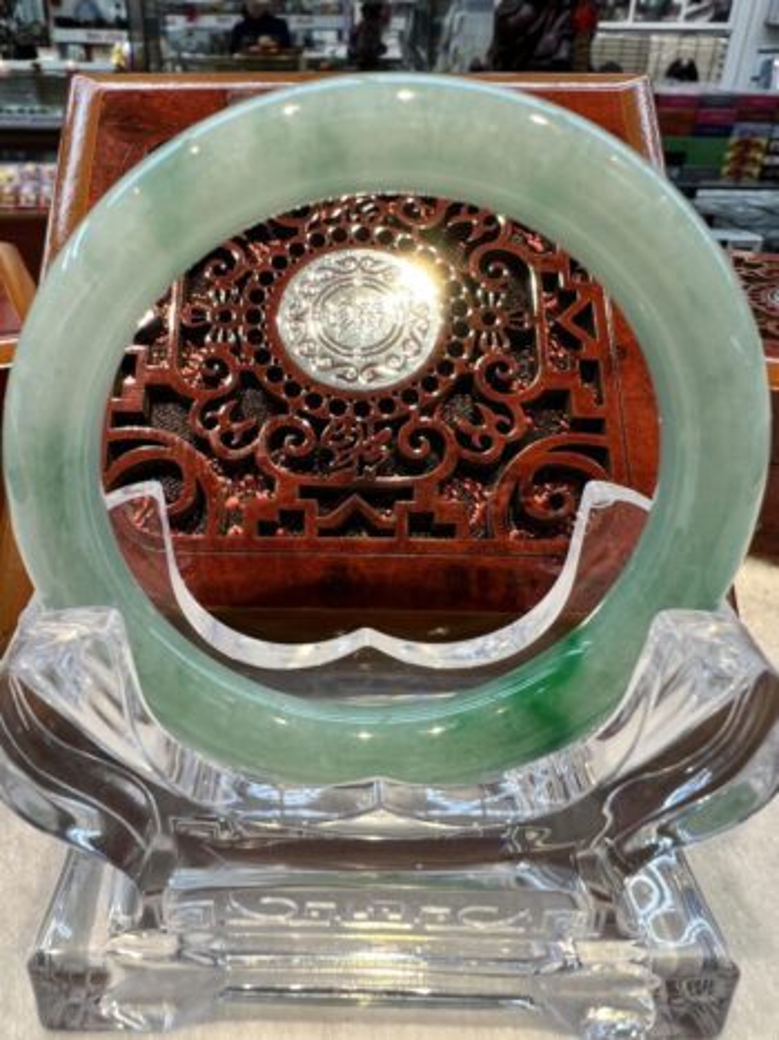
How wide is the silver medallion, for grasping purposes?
0.031 m

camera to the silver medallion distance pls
0.272 m

